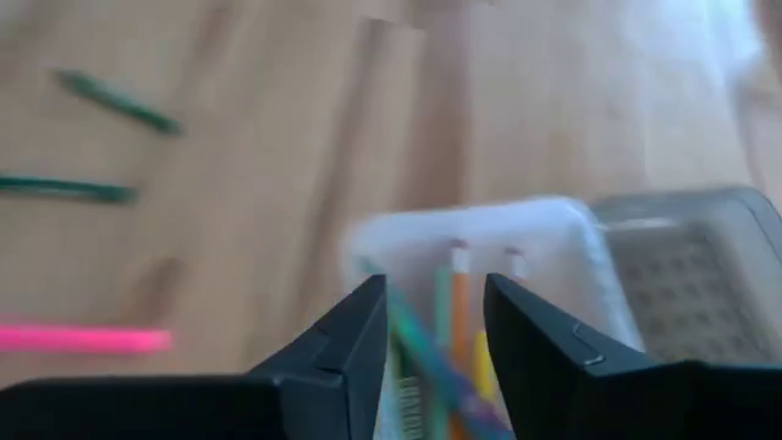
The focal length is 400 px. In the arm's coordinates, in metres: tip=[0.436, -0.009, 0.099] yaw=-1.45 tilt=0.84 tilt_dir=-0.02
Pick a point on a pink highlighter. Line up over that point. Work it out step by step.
Pink highlighter: pixel (22, 337)
Spot straight below the gripper: (386, 348)
Offset right in the picture ≈ -0.160 m
Offset up in the picture ≈ -0.003 m
Picture right, in the arm's axes = (cos(yaw), sin(yaw)) = (cos(-1.45), sin(-1.45)) = (0.121, -0.993)
Picture up, in the arm's axes = (-sin(yaw), cos(yaw)) = (0.993, 0.121)
Move = offset right × picture right + offset up × picture up = -0.160 × (0.121, -0.993) + (-0.003) × (0.993, 0.121) = (-0.022, 0.159) m
Goal = tip + move = (0.436, -0.009) + (-0.022, 0.159) = (0.414, 0.150) m
Length of the move = √((-0.022)² + 0.159²) = 0.161 m
Lined up to begin with (within 0.02 m)? 0.161 ≥ 0.02, so no
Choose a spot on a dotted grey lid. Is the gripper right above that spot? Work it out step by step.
Dotted grey lid: pixel (693, 249)
Spot straight below the gripper: (386, 348)
Offset right in the picture ≈ 0.201 m
Offset up in the picture ≈ 0.067 m
Picture right, in the arm's axes = (cos(yaw), sin(yaw)) = (cos(-1.45), sin(-1.45)) = (0.121, -0.993)
Picture up, in the arm's axes = (-sin(yaw), cos(yaw)) = (0.993, 0.121)
Move = offset right × picture right + offset up × picture up = 0.201 × (0.121, -0.993) + 0.067 × (0.993, 0.121) = (0.091, -0.191) m
Goal = tip + move = (0.436, -0.009) + (0.091, -0.191) = (0.527, -0.200) m
Length of the move = √(0.091² + (-0.191)²) = 0.212 m
Lined up (within 0.02 m)? 0.212 ≥ 0.02, so no
